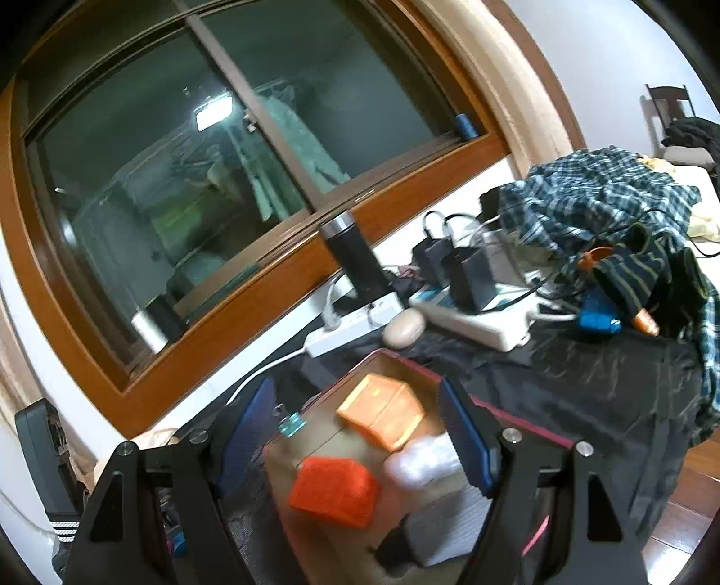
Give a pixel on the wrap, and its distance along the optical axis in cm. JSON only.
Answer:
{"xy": [418, 458], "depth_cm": 18.7}

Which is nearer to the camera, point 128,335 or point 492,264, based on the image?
point 492,264

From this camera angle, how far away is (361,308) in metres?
0.494

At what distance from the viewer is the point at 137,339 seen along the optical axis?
607 mm

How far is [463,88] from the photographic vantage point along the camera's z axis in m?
0.741

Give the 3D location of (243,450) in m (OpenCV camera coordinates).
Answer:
(-0.037, 0.048, 0.078)

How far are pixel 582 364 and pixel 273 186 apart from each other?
89.0cm

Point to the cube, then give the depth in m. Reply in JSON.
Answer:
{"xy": [383, 416], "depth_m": 0.231}

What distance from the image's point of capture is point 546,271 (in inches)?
13.91

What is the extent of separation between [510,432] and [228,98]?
994 mm

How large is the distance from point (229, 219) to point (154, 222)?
26.9cm

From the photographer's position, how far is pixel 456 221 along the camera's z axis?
79.5 cm

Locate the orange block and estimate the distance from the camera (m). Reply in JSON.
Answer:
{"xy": [333, 490], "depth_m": 0.183}

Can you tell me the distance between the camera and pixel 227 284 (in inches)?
25.18

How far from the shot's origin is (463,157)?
78.1 centimetres

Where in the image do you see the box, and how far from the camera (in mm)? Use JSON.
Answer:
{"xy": [438, 508], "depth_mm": 134}

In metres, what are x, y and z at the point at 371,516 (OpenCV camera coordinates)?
(0.015, 0.180, 0.189)

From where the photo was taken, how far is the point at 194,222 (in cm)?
76.7

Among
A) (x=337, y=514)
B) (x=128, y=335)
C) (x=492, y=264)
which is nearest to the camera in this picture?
(x=337, y=514)

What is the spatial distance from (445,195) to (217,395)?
2.779 ft

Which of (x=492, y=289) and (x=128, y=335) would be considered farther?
(x=128, y=335)
